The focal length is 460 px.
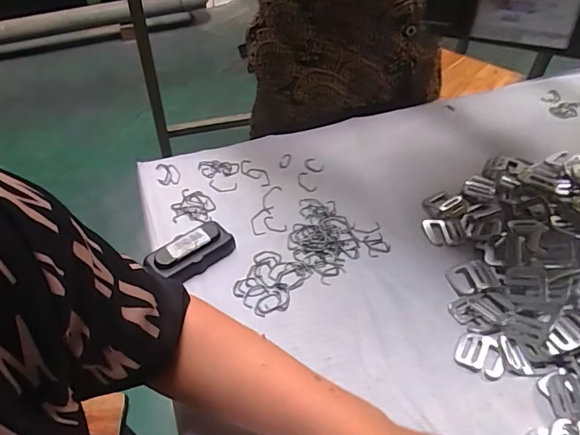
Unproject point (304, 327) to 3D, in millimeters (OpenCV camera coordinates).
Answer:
(14, 115, 478)

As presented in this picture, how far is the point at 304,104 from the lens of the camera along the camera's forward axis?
0.724 m

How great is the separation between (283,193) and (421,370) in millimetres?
278

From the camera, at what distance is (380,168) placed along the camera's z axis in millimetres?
654

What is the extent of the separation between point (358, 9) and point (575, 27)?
359mm

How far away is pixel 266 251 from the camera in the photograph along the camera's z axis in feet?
1.780

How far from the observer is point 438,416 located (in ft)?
1.396

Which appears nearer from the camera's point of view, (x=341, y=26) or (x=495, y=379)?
(x=495, y=379)

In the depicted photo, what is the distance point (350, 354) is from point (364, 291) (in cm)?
7.8

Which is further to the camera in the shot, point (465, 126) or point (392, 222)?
point (465, 126)

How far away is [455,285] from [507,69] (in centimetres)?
93.0

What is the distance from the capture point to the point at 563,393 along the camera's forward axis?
1.424 feet

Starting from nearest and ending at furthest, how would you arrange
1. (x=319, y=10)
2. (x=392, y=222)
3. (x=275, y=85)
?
(x=392, y=222) < (x=319, y=10) < (x=275, y=85)

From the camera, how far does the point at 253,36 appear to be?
28.23 inches

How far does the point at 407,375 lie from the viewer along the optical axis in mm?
451

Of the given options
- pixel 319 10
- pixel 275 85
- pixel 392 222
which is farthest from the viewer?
pixel 275 85

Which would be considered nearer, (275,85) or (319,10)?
(319,10)

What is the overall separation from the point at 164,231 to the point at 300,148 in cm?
24.1

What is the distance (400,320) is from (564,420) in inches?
6.17

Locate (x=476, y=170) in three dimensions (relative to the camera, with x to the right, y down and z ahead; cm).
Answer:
(25.4, -6.5, 66.0)

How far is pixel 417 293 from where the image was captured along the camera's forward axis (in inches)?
20.27

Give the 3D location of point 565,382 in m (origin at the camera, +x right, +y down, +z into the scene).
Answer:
(0.245, 0.149, 0.436)

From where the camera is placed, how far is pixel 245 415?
333mm
